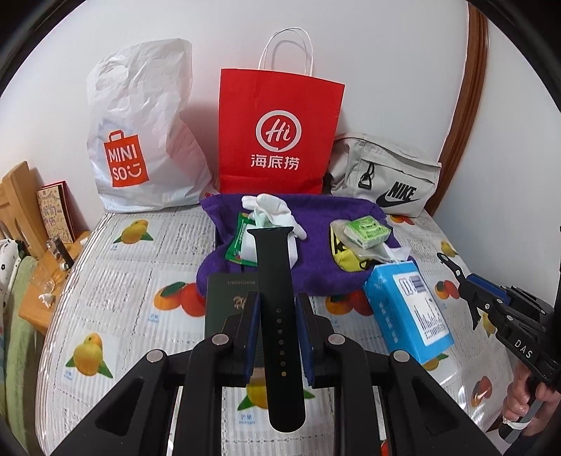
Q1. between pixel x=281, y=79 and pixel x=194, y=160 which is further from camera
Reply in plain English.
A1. Pixel x=194, y=160 is further away.

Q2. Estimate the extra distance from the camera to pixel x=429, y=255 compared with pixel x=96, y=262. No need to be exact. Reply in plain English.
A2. That's about 14 centimetres.

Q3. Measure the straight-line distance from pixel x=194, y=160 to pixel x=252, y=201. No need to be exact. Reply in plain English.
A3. My estimate is 15 centimetres.

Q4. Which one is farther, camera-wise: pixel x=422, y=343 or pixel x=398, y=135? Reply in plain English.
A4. Farther: pixel x=398, y=135

